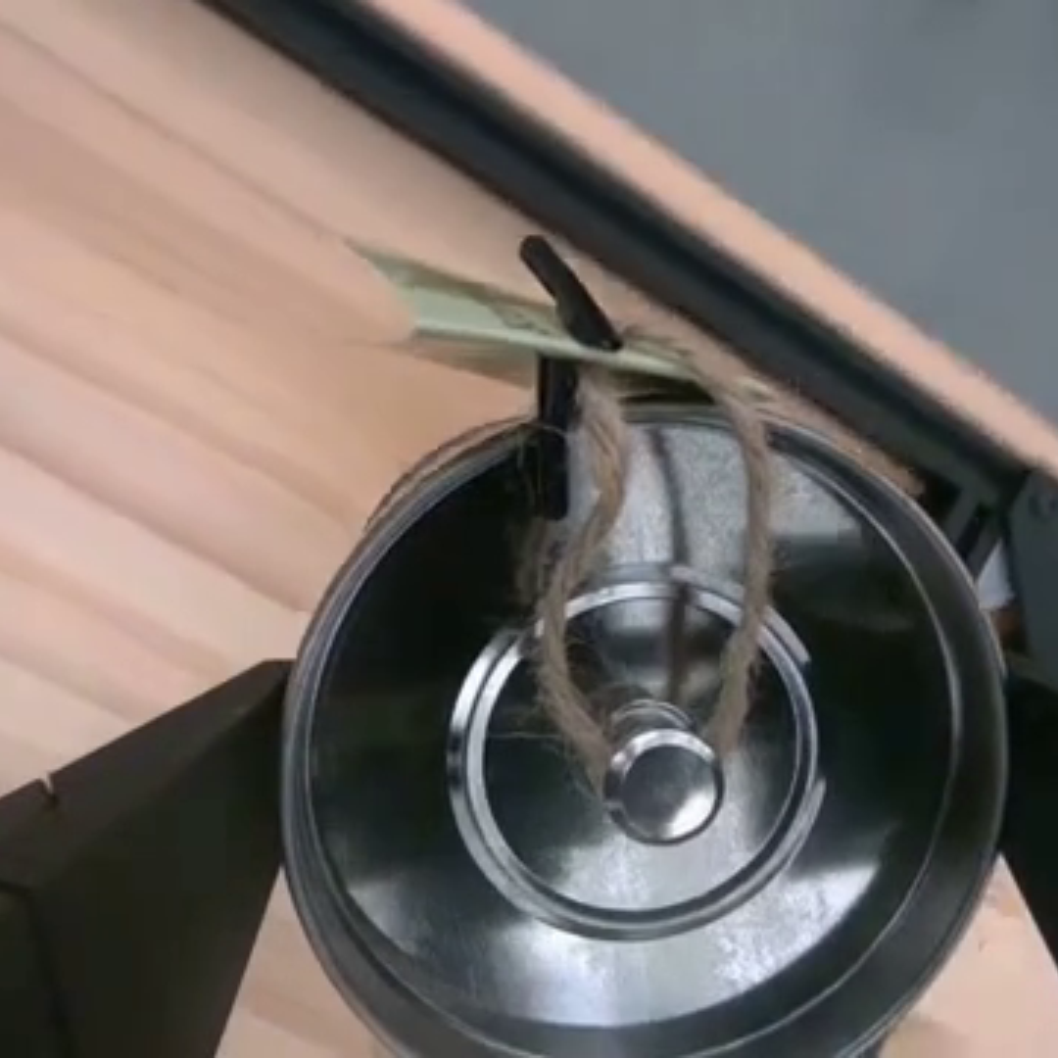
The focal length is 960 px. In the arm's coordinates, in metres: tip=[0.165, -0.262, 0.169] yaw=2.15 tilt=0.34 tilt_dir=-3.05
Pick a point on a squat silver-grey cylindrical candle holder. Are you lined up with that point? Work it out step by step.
Squat silver-grey cylindrical candle holder: pixel (645, 750)
Where the gripper would land: (637, 696)
Offset right in the picture ~ -0.005 m
Offset up in the picture ~ 0.000 m
Picture right, in the arm's axes = (cos(yaw), sin(yaw)) = (cos(2.15), sin(2.15)) = (-0.547, 0.837)
Picture up, in the arm's axes = (-sin(yaw), cos(yaw)) = (-0.837, -0.547)
Move = offset right * picture right + offset up * picture up = -0.005 * (-0.547, 0.837) + 0.000 * (-0.837, -0.547) = (0.003, -0.004) m
Goal = tip + move = (0.165, -0.262) + (0.003, -0.004) = (0.168, -0.266) m
Distance to move = sqrt(0.003**2 + (-0.004)**2) = 0.005 m
Lined up (within 0.02 m)? 0.005 < 0.02, so yes
